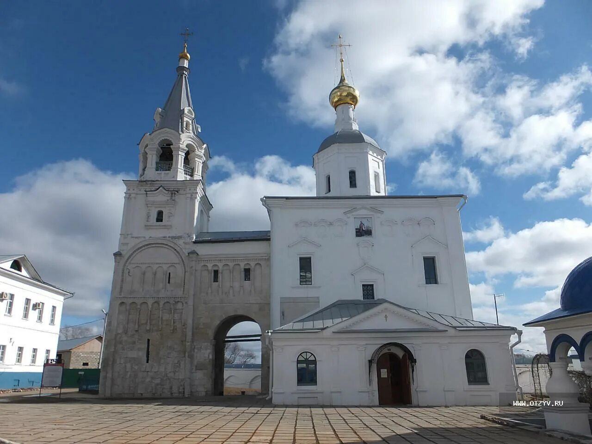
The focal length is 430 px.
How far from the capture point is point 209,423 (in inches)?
417

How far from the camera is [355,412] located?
45.3 feet

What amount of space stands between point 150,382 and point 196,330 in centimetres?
344

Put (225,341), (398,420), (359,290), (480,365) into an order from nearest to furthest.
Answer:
(398,420) < (480,365) < (359,290) < (225,341)

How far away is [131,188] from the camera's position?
84.6ft

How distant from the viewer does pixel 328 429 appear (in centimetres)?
988

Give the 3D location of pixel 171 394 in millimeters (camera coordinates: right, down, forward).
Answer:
(-6378, 8839, 22078)

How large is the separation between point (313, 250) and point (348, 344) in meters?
6.52

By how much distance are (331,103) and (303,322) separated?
1651 cm

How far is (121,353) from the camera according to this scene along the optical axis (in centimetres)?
2308

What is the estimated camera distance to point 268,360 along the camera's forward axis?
2188cm

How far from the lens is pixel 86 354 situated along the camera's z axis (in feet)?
134

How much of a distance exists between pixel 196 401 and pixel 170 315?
6622 mm

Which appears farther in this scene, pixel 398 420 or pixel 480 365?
pixel 480 365

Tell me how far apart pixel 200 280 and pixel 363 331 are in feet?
35.3

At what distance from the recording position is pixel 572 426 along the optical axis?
9.32 metres

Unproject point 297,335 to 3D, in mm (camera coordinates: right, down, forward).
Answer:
(64, 4484, 17109)

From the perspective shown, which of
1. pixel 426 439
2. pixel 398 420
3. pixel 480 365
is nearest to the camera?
pixel 426 439

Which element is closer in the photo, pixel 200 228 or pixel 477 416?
pixel 477 416

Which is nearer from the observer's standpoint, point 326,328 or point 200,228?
point 326,328

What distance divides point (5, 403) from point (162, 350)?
7.59 metres

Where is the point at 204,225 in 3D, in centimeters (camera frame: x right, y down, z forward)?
(-585, 19, 2764)

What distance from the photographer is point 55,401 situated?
1852 centimetres
